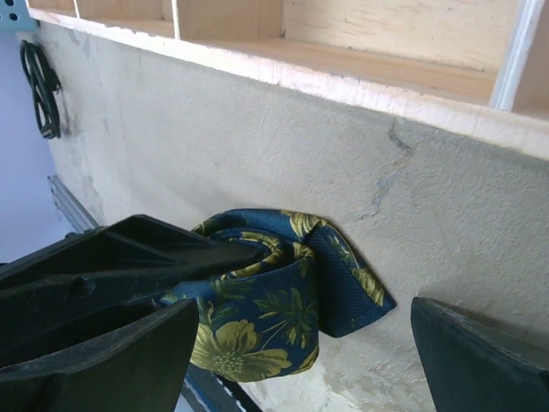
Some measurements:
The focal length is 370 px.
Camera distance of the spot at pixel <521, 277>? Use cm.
11.1 cm.
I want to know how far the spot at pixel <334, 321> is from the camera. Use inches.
7.3 in.
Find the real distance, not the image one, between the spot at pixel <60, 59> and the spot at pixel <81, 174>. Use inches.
6.6 in.
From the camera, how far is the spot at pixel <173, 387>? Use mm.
120 mm.
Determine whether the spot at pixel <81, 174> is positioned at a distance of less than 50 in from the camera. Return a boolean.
True
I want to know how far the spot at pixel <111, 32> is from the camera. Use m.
0.175 m.
